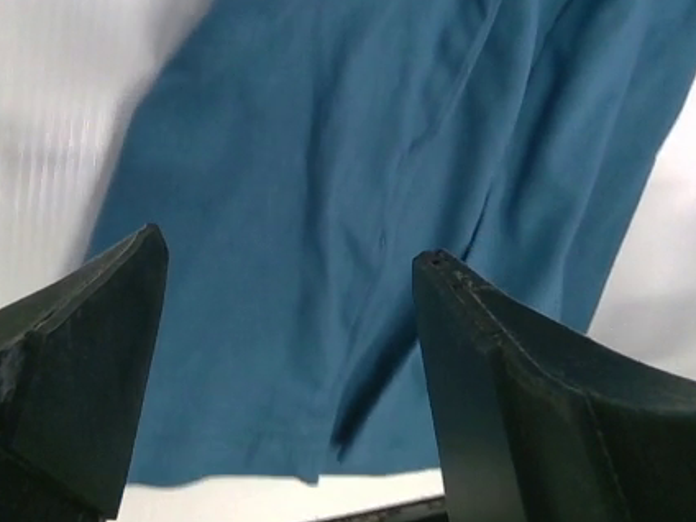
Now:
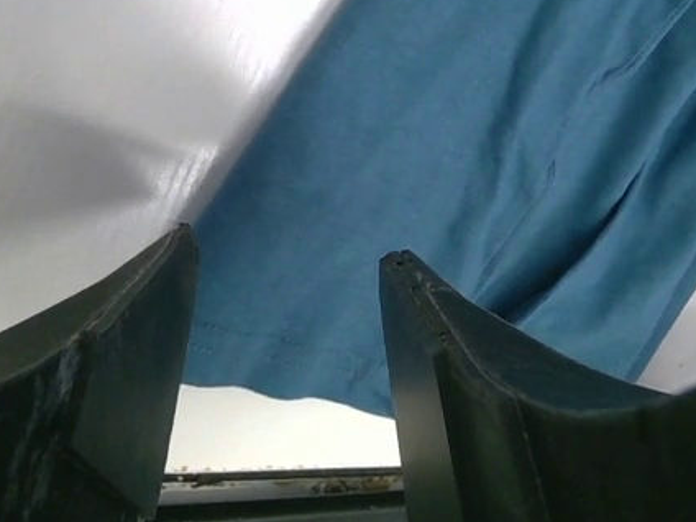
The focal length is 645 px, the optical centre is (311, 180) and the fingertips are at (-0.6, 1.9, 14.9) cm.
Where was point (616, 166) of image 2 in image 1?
[459, 215]
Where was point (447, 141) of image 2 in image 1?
[264, 244]
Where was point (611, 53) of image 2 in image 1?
[410, 128]
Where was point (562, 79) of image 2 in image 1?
[365, 163]
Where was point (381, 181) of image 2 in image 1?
[210, 292]
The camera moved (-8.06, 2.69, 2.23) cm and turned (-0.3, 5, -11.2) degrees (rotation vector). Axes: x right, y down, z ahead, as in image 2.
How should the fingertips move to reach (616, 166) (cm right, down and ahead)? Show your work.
In image 1: (459, 215)
Lens distortion: small
Corrected for the turn = (459, 215) rotated by (0.3, -5, 11.2) degrees = (392, 233)
Shift in x = 392 - 616 = -224 px
Pixels from centre = 392 - 311 = 81 px
Depth = (focal length * move right - pixels from centre * move ahead) / shift = (645 * (-8.06) - 81 * 2.23) / (-224) = (-5198.7 - 180.63) / (-224) = -5379.33 / (-224) = 24.0 cm
Right of the camera ~ 11.5 cm
Down from the camera ~ -0.5 cm
Offset = (right, down, depth) - fingertips = (11.5, -0.5, 24.0) - (-0.6, 1.9, 14.9) = (12.1, -2.4, 9.1) cm
Between the fingers? no
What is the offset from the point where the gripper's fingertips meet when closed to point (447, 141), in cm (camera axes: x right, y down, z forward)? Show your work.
In image 1: (264, 244)
Lens distortion: small
Corrected for the turn = (264, 244) rotated by (0.3, -5, 11.2) degrees = (196, 225)
Shift in x = 196 - 447 = -251 px
Pixels from centre = 196 - 311 = -115 px
Depth = (focal length * move right - pixels from centre * move ahead) / shift = (645 * (-8.06) - (-115) * 2.23) / (-251) = (-5198.7 - (-256.45)) / (-251) = -4942.25 / (-251) = 19.7 cm
Right of the camera = (x - centre x) * depth / focal length = (447 - 311) * 19.7 / 645 = 4.2 cm
Down from the camera = (y - centre y) * depth / focal length = (141 - 180) * 19.7 / 645 = -1.2 cm
Offset = (right, down, depth) - fingertips = (4.2, -1.2, 19.7) - (-0.6, 1.9, 14.9) = (4.8, -3.1, 4.8) cm
Between the fingers? no
